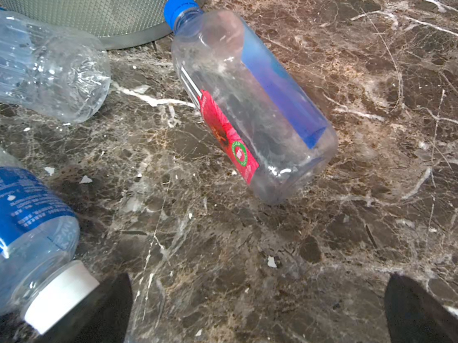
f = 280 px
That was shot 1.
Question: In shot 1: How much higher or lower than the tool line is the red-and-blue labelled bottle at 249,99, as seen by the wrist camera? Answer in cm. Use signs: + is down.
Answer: -2.4

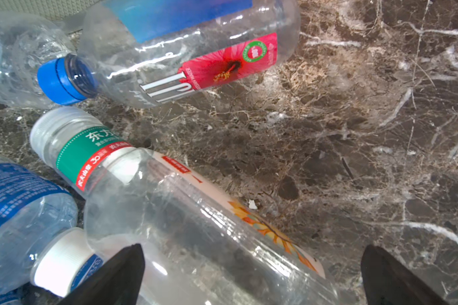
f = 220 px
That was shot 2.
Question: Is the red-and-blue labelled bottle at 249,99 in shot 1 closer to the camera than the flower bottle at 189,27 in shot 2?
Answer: Nope

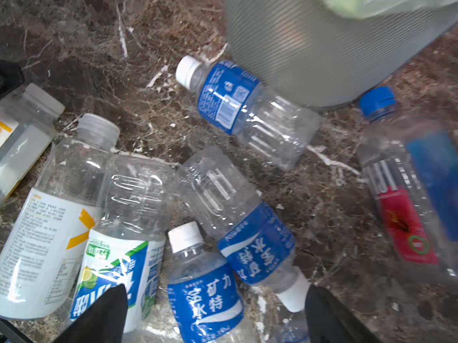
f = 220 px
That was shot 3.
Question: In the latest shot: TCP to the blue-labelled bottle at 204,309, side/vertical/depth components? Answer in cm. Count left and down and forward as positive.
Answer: +0.7, +8.7, +5.2

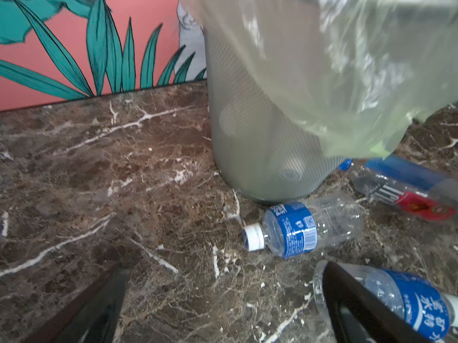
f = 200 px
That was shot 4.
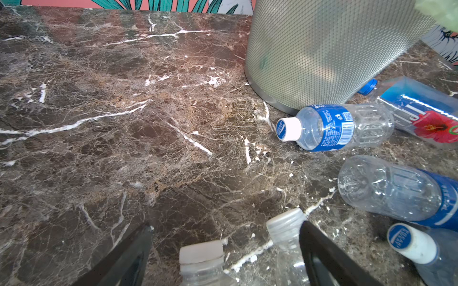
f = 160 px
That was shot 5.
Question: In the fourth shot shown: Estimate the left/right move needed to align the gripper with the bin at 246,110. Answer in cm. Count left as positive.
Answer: -2.5

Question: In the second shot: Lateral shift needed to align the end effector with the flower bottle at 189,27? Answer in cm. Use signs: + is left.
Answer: +3.5

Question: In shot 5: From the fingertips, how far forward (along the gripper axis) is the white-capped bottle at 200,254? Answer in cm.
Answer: 1.9

